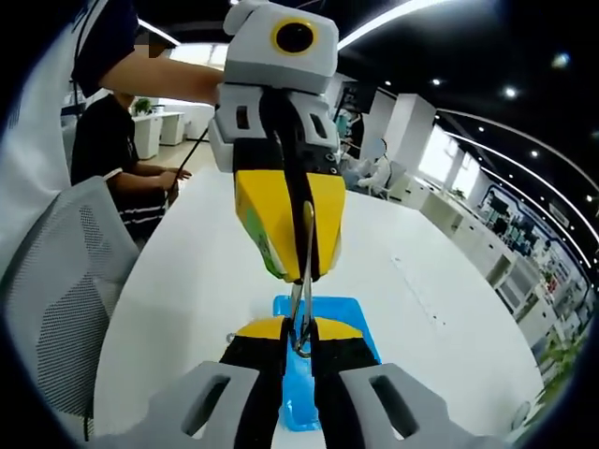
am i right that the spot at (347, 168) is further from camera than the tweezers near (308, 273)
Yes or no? Yes.
